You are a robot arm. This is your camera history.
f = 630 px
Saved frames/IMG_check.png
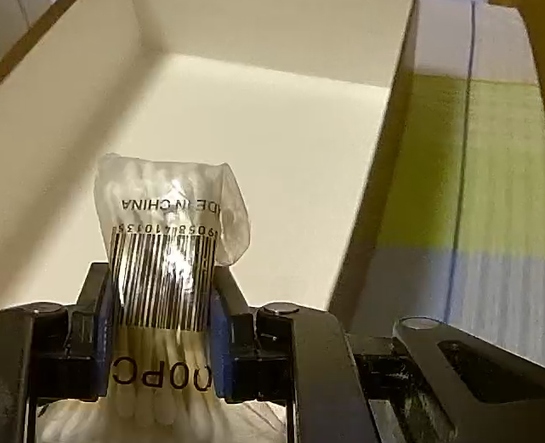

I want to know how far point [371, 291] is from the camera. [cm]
39.9 cm.
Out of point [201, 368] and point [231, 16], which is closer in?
Point [201, 368].
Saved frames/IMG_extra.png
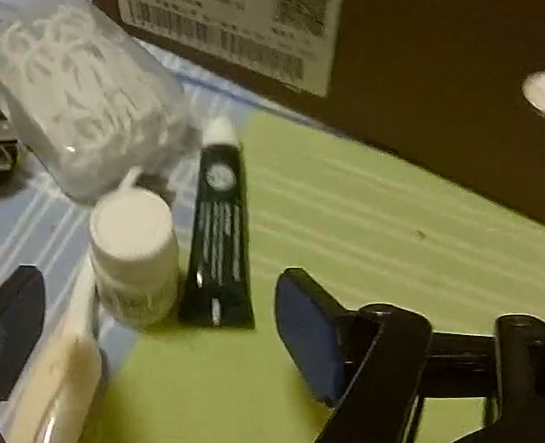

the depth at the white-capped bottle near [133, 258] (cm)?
17.7 cm.
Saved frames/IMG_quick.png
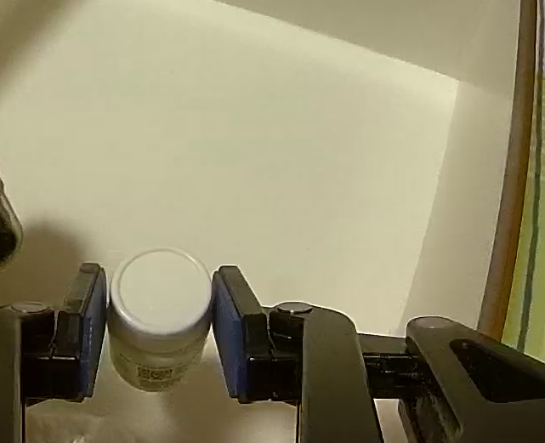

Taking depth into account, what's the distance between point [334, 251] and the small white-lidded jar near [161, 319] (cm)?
14.9 cm.
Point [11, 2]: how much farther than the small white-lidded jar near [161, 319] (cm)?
18.6 cm.
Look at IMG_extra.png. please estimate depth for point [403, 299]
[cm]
23.1 cm.
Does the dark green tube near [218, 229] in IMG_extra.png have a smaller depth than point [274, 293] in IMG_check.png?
Yes.
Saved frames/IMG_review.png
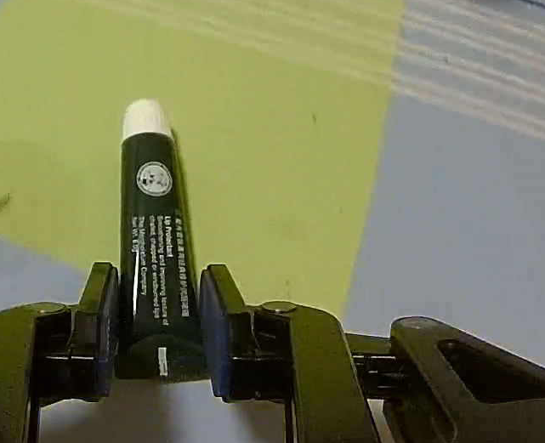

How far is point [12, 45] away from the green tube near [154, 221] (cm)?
10.6 cm.
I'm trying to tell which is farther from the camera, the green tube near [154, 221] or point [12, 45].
Point [12, 45].
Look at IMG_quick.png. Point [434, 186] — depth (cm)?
29.0 cm.
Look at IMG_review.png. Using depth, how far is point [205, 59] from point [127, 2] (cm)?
4.0 cm.
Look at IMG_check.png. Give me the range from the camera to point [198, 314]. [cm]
12.6 cm.
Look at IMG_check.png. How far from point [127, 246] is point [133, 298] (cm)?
1.2 cm.
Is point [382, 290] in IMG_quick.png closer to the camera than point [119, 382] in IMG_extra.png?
No.
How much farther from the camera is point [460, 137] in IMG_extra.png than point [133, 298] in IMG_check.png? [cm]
11.4 cm.
